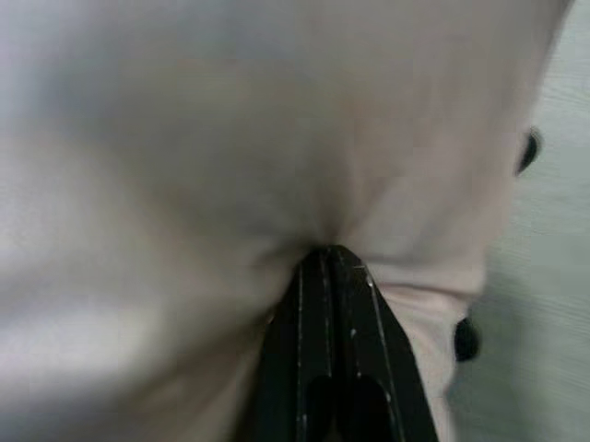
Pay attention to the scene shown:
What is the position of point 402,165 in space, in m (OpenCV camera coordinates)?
(0.026, -0.014, 0.095)

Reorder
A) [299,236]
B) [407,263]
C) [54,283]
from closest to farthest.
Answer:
[54,283]
[299,236]
[407,263]

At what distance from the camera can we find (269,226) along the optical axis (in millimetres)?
82

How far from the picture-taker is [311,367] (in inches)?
2.58

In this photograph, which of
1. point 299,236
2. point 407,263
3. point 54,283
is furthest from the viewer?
point 407,263

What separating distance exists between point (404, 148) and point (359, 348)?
5.0cm

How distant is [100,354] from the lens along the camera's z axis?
0.06 meters

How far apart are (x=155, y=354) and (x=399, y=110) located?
2.79 inches

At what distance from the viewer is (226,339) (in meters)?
0.07

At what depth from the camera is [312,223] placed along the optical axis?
0.09 metres

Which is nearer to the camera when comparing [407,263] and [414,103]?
[414,103]

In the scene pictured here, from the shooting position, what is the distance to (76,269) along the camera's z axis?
6.2 centimetres

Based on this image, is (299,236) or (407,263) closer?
(299,236)

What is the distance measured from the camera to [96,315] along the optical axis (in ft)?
0.20

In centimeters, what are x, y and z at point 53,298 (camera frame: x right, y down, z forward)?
(-4.0, 1.3, 6.1)

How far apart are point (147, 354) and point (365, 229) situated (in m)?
0.06

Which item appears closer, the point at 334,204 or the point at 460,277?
the point at 334,204

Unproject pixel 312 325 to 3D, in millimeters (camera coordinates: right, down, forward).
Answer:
(3, 20, 72)

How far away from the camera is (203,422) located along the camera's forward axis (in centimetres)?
7.0

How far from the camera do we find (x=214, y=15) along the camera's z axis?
65mm

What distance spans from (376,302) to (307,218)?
0.95 inches
